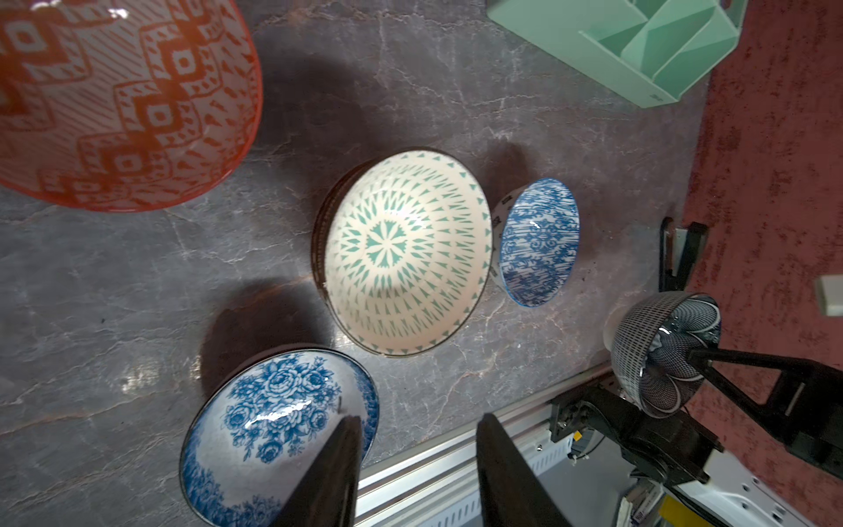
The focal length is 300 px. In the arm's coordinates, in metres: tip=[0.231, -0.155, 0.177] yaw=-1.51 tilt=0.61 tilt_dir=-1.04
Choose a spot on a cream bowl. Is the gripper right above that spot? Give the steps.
Cream bowl: at (406, 252)
Spot straight below the gripper: (345, 338)
Error right in the image ≈ 0.066 m
Error up in the image ≈ 0.029 m
Image right, in the arm's axes = (cos(yaw), sin(yaw)) = (cos(-1.51), sin(-1.51)) = (0.061, -0.998)
Image up, in the arm's axes = (-sin(yaw), cos(yaw)) = (0.998, 0.061)
Move = error right · image right + error up · image up = 0.066 · (0.061, -0.998) + 0.029 · (0.998, 0.061) = (0.033, -0.064) m
New position = tip + move = (0.231, -0.155) + (0.033, -0.064) = (0.264, -0.219) m
Length of the move = √(0.033² + (-0.064)²) = 0.072 m
Lined up (within 0.02 m)? 0.072 ≥ 0.02, so no
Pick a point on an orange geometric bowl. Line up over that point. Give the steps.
Orange geometric bowl: at (123, 100)
Spot straight below the gripper: (345, 338)
Error right in the image ≈ -0.087 m
Error up in the image ≈ 0.118 m
Image right, in the arm's axes = (cos(yaw), sin(yaw)) = (cos(-1.51), sin(-1.51)) = (0.061, -0.998)
Image up, in the arm's axes = (-sin(yaw), cos(yaw)) = (0.998, 0.061)
Move = error right · image right + error up · image up = -0.087 · (0.061, -0.998) + 0.118 · (0.998, 0.061) = (0.112, 0.094) m
New position = tip + move = (0.231, -0.155) + (0.112, 0.094) = (0.343, -0.061) m
Length of the move = √(0.112² + 0.094²) = 0.146 m
Lined up to begin with (within 0.02 m)? 0.146 ≥ 0.02, so no
